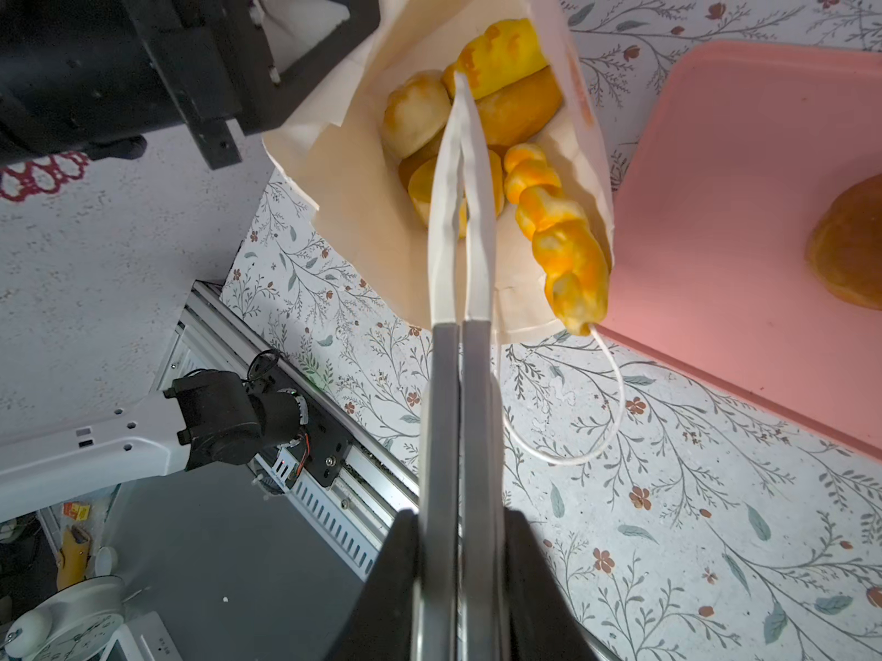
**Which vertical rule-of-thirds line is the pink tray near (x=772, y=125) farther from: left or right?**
left

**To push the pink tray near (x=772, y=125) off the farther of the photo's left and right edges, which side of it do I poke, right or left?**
right

